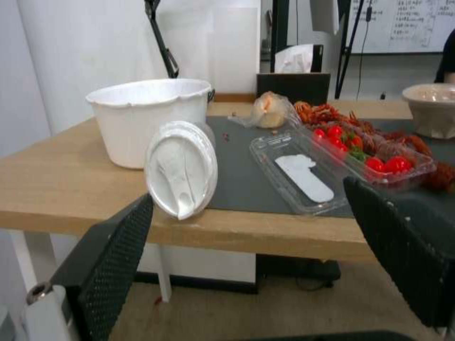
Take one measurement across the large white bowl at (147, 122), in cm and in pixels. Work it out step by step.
Physical size ≈ 18.6 cm
Opposite edges: (100, 132), (206, 111)
Apparent size = sqrt((206 - 100)^2 + (132 - 111)^2) = 108 px
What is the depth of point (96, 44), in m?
0.902
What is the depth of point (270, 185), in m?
0.344
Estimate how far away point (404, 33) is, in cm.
227.6
